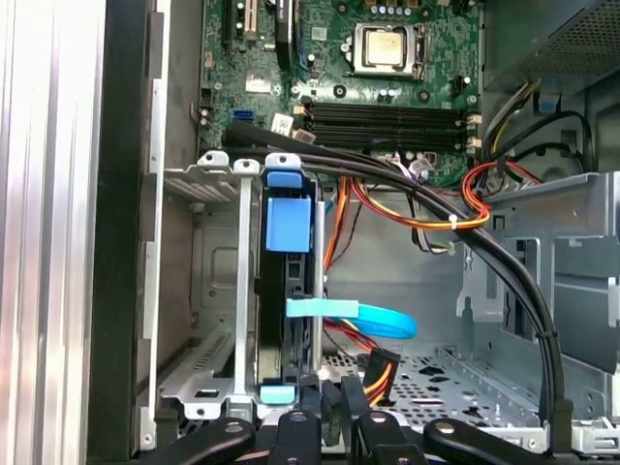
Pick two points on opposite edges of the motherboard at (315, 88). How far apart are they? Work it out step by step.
Physical span ≈ 24.5 cm
Opposite edges: (201, 86), (478, 93)
Span in the image = √((478 − 201)² + (93 − 86)²) = 277 px
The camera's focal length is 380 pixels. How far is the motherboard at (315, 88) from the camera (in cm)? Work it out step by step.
Distance = focal length × physical span / span in the image = 380 × 24.5 / 277 = 33.6 cm
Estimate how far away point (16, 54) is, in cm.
33.9
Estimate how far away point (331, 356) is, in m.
0.312
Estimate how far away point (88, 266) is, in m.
0.338
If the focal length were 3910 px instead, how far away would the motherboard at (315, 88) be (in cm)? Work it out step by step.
Distance = focal length × physical span / span in the image = 3910 × 24.5 / 277 = 345.8 cm
